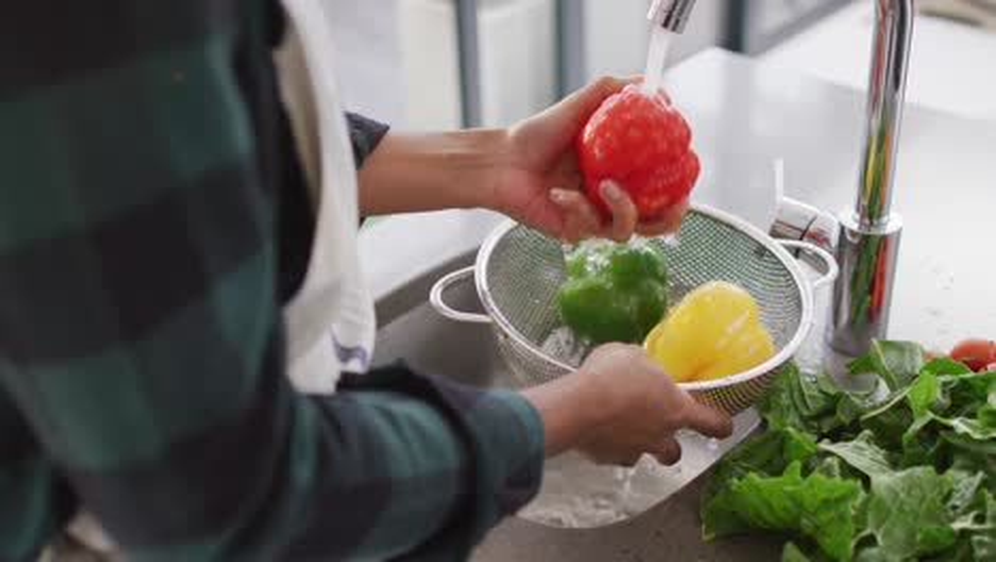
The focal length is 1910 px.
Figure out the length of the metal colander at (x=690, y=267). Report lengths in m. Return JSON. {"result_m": 0.30}
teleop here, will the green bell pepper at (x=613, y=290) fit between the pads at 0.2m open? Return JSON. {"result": true}
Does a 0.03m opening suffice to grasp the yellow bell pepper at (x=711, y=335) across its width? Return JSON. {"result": false}
